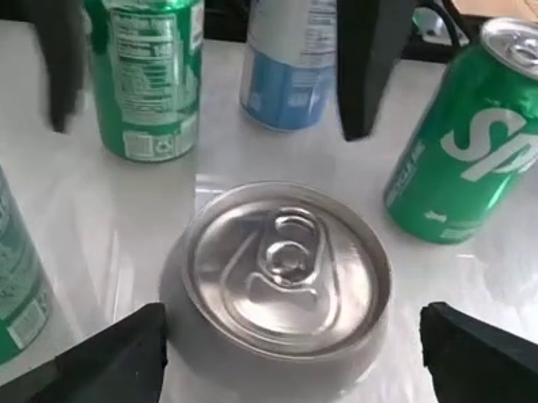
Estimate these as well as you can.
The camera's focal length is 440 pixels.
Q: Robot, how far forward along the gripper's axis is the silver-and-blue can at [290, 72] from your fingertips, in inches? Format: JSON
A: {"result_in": 8.5}
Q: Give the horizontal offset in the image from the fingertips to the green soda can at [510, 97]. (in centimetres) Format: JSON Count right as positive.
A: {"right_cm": 10.5}
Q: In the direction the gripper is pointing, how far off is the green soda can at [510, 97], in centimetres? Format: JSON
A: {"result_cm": 11.5}
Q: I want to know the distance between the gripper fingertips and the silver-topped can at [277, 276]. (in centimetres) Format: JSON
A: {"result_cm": 1.2}
